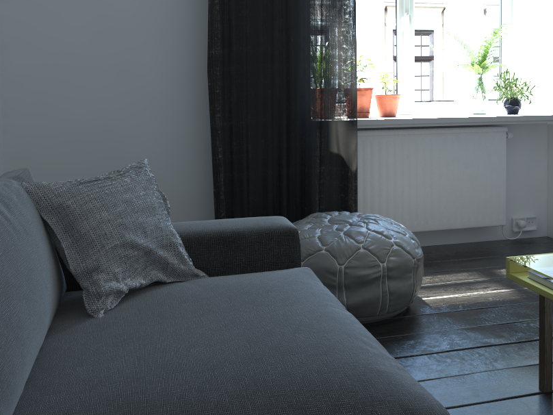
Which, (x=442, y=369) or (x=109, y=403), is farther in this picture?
(x=442, y=369)

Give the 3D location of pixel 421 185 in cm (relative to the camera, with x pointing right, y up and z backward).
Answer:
(84, 13, -346)

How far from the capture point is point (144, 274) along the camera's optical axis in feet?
5.61

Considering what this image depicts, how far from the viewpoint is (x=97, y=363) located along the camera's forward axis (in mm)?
1270

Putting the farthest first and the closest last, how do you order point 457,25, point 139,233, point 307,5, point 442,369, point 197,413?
1. point 457,25
2. point 307,5
3. point 442,369
4. point 139,233
5. point 197,413

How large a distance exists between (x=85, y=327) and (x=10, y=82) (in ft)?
6.10

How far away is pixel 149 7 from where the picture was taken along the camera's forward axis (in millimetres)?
2951

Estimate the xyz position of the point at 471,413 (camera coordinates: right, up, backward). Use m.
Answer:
(0.56, -0.58, -1.79)

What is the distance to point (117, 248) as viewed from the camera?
161 centimetres

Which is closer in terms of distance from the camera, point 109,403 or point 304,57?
point 109,403

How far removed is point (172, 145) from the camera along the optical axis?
310 centimetres

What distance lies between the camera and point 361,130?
338 centimetres

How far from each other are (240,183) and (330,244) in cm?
76

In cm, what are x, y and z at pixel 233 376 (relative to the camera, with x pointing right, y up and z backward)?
(-8, -31, -118)

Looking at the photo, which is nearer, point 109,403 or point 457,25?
point 109,403

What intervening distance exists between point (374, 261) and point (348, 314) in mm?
845

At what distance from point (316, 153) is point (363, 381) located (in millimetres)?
2029

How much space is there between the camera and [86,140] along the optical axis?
9.87 ft

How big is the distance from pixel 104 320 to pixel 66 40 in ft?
6.14

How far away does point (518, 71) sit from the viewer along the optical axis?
391cm

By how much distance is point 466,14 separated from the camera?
151 inches

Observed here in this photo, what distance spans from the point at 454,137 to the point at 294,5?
4.04 feet

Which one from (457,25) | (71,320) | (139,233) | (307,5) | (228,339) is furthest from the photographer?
(457,25)
